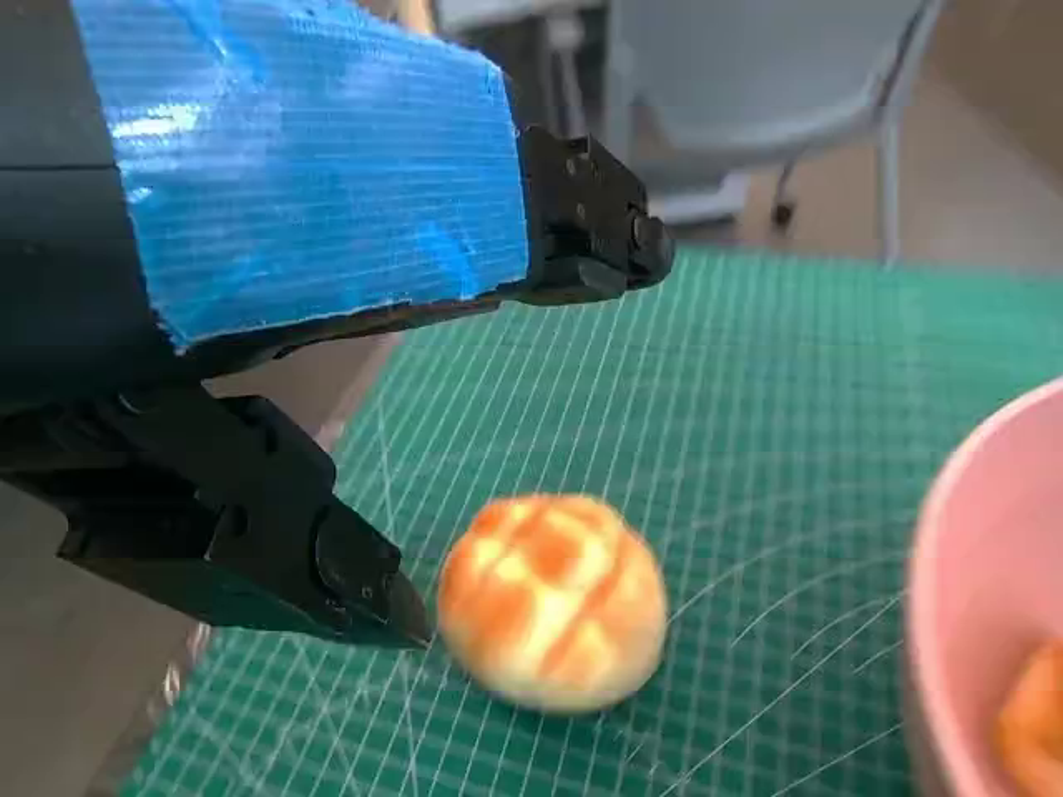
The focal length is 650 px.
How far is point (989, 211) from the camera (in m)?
1.375
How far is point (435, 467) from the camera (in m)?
0.300
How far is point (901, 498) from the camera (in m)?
0.258
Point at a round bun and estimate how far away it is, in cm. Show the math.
Location: (553, 601)
Endpoints: (437, 603), (666, 603)
Size in the image = 666 - 437 = 229 px
True size ≈ 7.5 cm
Distance = focal length · true size / size in the image = 650 · 7.5 / 229 = 21.3 cm
